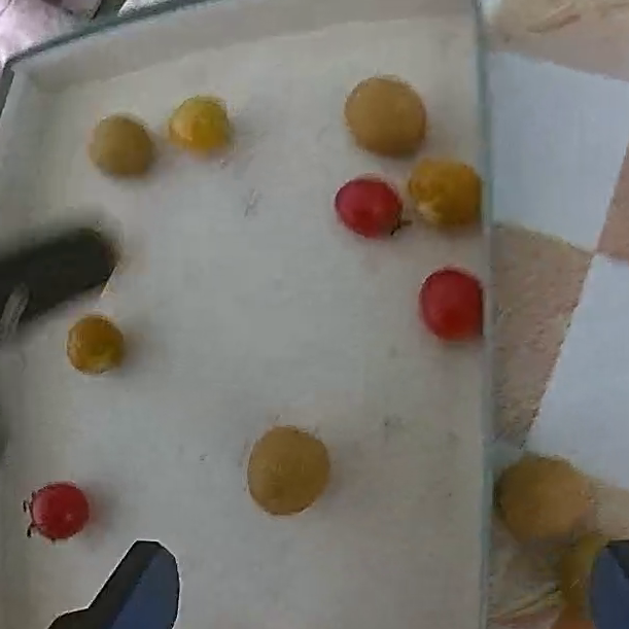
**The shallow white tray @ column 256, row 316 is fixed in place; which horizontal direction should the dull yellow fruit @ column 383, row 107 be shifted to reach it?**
left

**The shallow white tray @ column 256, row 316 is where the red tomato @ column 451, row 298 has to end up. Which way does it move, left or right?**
left

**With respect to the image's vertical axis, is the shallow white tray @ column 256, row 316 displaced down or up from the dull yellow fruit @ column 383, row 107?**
down

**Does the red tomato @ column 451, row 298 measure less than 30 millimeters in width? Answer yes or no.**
Yes.

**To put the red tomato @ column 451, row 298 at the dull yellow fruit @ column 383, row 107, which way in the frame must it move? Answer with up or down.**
up

